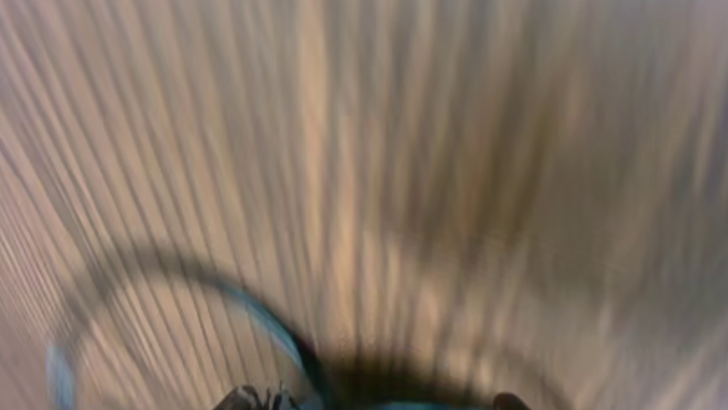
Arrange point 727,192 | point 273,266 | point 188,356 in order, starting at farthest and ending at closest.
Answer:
point 188,356 > point 273,266 > point 727,192

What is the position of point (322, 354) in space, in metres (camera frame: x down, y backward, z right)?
(0.045, -0.178, -0.012)

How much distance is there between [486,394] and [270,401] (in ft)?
0.292

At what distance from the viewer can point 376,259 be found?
0.472 feet

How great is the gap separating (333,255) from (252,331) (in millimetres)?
55

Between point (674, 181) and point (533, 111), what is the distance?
2.7 cm

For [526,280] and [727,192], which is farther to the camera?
[526,280]

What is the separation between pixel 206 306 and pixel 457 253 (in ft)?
0.321

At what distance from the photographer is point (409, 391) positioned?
16.8 cm

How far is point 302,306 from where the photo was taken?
0.169m

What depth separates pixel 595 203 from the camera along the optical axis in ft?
0.354

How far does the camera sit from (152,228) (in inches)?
7.16

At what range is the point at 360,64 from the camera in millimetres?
115

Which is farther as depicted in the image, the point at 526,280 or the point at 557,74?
the point at 526,280

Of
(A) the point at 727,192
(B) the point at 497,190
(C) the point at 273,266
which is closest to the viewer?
(A) the point at 727,192

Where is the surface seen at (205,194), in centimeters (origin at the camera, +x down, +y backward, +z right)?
(-0.3, -16.1, -4.3)

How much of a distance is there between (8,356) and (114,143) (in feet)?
0.719

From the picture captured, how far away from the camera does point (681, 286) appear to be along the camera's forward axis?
0.357 ft

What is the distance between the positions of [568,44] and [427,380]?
10.1 centimetres

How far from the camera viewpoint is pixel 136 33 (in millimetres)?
139

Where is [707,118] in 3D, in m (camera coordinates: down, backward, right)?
(-0.014, -0.090, 0.054)

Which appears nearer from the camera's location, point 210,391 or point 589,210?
point 589,210

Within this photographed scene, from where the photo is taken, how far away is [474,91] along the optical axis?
0.107m
